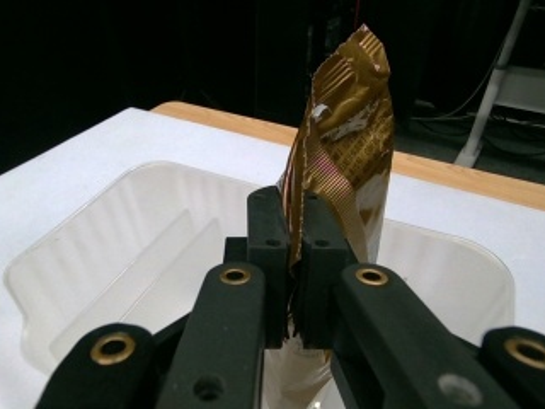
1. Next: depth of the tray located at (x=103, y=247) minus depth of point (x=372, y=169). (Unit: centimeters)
12.3 centimetres
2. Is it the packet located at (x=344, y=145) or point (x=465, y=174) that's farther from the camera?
point (x=465, y=174)
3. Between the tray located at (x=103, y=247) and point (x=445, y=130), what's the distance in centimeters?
182.9 centimetres
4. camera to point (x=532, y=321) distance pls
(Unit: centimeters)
26.0 centimetres
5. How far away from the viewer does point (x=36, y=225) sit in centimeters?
35.4 centimetres
